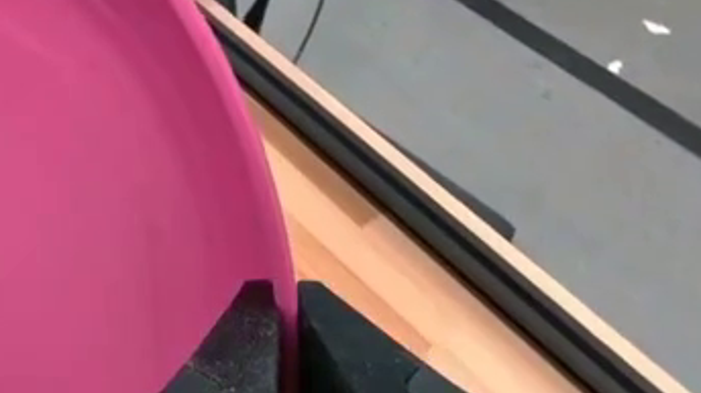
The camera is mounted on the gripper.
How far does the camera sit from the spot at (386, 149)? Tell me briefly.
Depth: 42.0 centimeters.

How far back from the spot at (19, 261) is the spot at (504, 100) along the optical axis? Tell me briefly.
Close to 146.2 centimeters.

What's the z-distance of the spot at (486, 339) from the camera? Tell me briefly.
It's roughly 37.8 centimeters from the lens.

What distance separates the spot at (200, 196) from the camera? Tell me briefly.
The camera is 11.7 centimeters from the spot at (200, 196).

